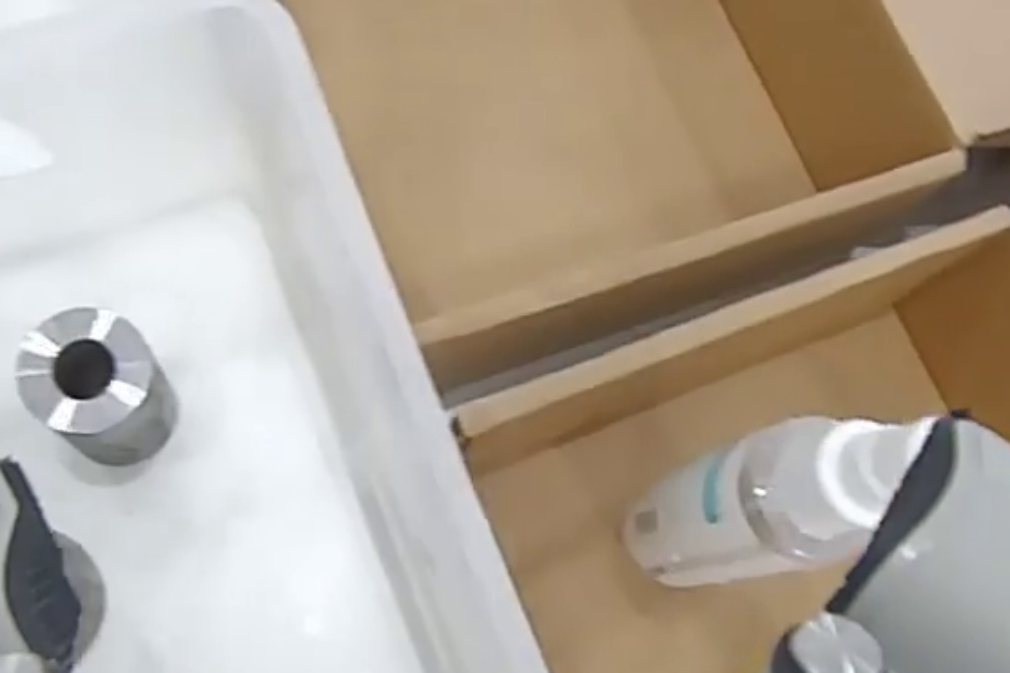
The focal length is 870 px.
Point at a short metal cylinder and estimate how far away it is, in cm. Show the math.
Pixel: (89, 378)
Edges: (55, 430), (146, 339)
Size in the image = √((146 − 55)² + (430 − 339)²) = 129 px
Physical size ≈ 3.6 cm
Distance = focal length × physical size / size in the image = 870 × 3.6 / 129 = 24.3 cm
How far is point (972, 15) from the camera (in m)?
0.349
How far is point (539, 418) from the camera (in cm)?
25.9
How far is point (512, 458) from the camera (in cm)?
29.7
